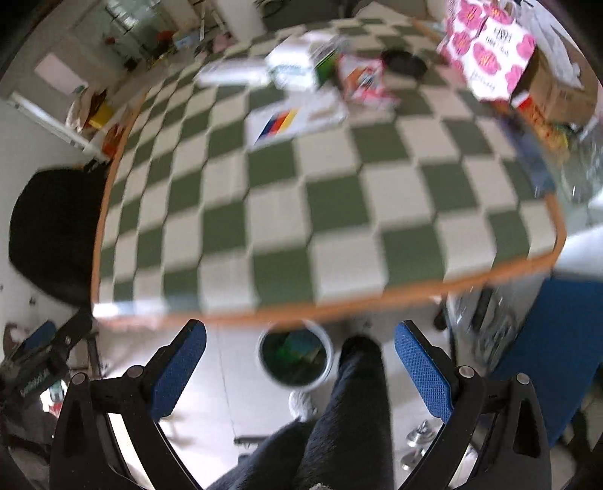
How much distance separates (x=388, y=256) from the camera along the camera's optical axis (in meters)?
0.247

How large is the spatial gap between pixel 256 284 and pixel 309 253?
7.2cm

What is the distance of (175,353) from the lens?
81mm

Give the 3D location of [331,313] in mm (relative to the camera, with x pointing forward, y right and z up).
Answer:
(275, 37, -70)

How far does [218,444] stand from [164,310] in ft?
3.819

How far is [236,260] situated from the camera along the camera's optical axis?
0.285m

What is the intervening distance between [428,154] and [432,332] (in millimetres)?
839

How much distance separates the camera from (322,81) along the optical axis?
0.321 meters

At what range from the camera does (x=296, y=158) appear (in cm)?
30.0

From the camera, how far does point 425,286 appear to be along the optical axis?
24.3 centimetres

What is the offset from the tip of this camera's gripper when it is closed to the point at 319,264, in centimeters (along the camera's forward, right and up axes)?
(13.3, 2.0, 2.7)

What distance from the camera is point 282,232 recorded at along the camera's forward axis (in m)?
0.280

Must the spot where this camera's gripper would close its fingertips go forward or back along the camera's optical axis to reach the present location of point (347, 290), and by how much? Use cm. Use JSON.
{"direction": "forward", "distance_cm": 12.6}

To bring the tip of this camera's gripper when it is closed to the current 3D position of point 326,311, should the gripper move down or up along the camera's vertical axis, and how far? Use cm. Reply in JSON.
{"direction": "down", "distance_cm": 3.0}

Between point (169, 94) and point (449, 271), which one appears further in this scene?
point (169, 94)

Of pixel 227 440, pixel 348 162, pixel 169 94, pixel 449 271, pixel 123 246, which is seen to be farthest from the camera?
pixel 227 440

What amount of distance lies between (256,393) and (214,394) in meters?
0.246

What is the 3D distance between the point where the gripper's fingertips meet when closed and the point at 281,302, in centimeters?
14.6

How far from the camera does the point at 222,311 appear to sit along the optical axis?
0.289 metres

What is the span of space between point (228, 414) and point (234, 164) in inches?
45.75

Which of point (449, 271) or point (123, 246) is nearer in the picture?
point (449, 271)

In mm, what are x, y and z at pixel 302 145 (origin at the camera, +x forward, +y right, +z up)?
(303, 3, 154)

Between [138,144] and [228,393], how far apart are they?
1.100 meters

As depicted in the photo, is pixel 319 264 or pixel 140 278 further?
pixel 140 278

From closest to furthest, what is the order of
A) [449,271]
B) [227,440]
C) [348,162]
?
[449,271]
[348,162]
[227,440]

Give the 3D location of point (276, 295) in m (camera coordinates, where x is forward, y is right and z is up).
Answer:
(0.269, -0.028, -0.047)

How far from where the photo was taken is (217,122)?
356 millimetres
